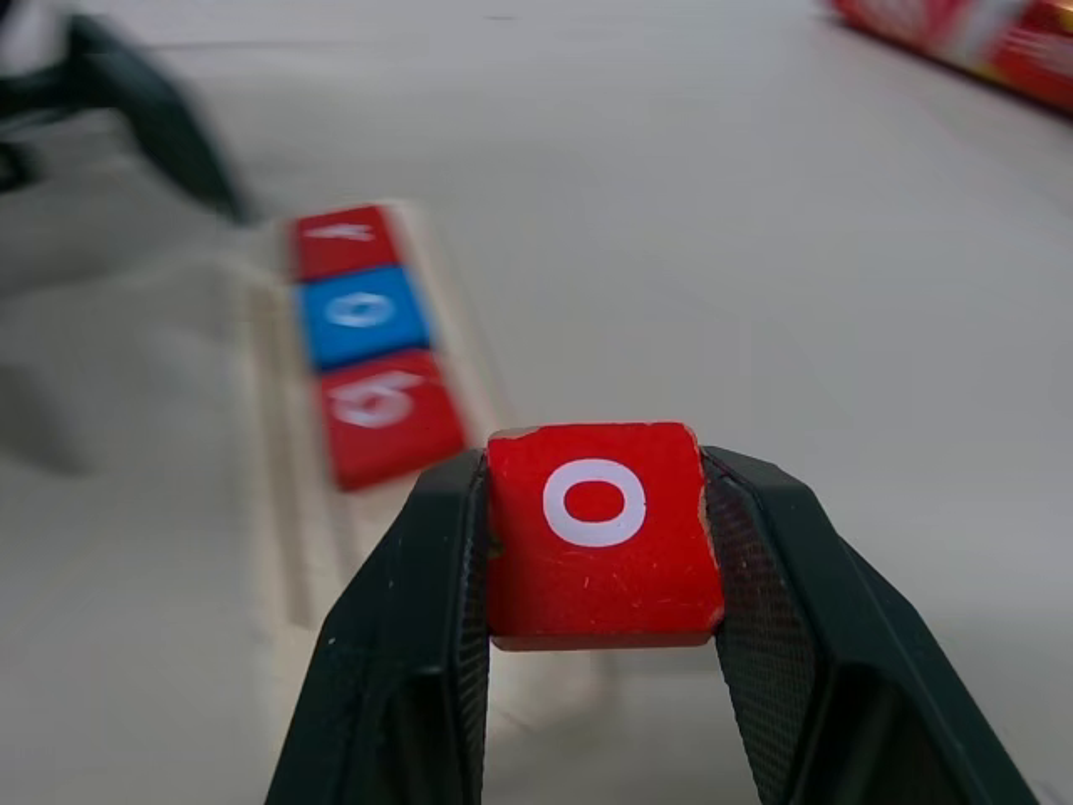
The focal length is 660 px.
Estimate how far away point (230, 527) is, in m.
0.140
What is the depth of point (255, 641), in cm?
12.4
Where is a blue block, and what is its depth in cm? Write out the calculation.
Location: (362, 314)
Edge pixels: (307, 329), (416, 303)
Size in pixels = sqrt((416 - 307)**2 + (329 - 303)**2) = 112 px
Actual size ~ 2.8 cm
Depth = focal length * actual size / size in pixels = 660 * 2.8 / 112 = 16.5 cm
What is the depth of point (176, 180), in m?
0.161
